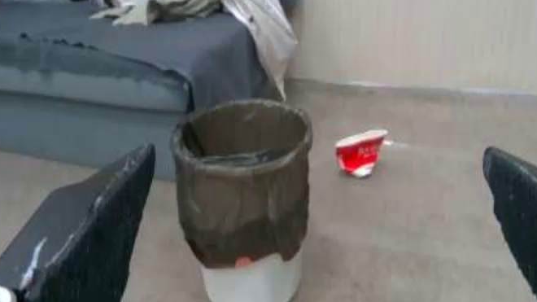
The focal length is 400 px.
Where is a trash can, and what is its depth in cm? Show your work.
Location: (254, 238)
Opposite edges: (178, 210), (307, 210)
Apparent size = 307 − 178 = 129 px
Physical size ≈ 21.9 cm
Distance = focal length × physical size / apparent size = 400 × 21.9 / 129 = 67.9 cm
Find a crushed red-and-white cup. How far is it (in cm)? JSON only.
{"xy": [360, 149], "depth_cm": 107.3}
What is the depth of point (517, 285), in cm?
75.6
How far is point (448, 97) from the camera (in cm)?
148.1
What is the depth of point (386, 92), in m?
1.54
